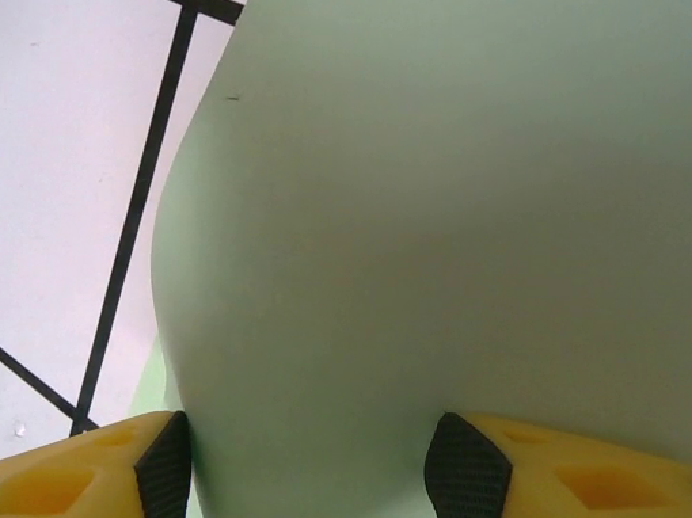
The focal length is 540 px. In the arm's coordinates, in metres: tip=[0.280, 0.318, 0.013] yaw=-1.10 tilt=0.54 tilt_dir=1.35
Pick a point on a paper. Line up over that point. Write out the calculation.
Paper: at (487, 179)
Going straight down, the gripper lands at: (336, 421)
Gap right in the image ≈ 0.025 m
Gap up in the image ≈ 0.043 m
Image right, in the arm's axes = (cos(yaw), sin(yaw)) = (cos(-1.10), sin(-1.10)) = (0.454, -0.891)
Image up, in the arm's axes = (-sin(yaw), cos(yaw)) = (0.891, 0.454)
Move = gap right * image right + gap up * image up = 0.025 * (0.454, -0.891) + 0.043 * (0.891, 0.454) = (0.050, -0.003) m
Target = tip + move = (0.280, 0.318) + (0.050, -0.003) = (0.330, 0.315) m
Length of the move = sqrt(0.050^2 + (-0.003)^2) = 0.050 m
Lined up already (within 0.02 m)? 0.050 >= 0.02, so no
